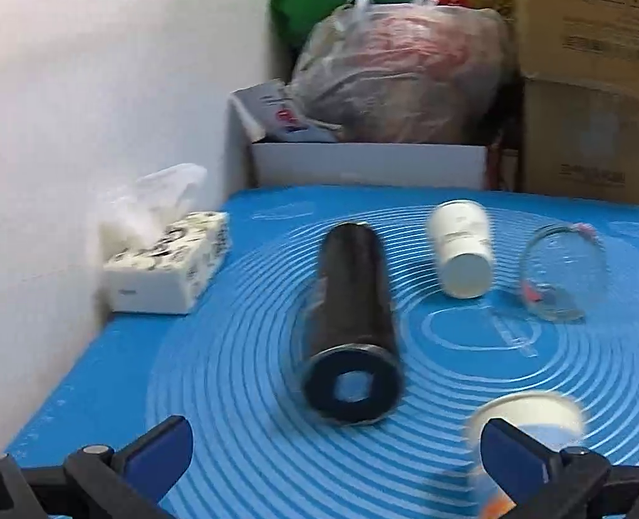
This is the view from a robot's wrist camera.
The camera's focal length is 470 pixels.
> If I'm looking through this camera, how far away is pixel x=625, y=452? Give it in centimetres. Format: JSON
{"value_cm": 23.9}
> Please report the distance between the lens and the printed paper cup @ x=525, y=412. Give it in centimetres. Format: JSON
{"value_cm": 21.0}
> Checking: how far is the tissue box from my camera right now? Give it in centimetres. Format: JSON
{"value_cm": 41.1}
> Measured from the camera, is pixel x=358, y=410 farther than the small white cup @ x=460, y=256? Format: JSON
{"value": false}
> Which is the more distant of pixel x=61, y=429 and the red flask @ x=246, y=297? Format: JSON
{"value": null}
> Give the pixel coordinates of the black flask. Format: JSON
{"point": [352, 328]}
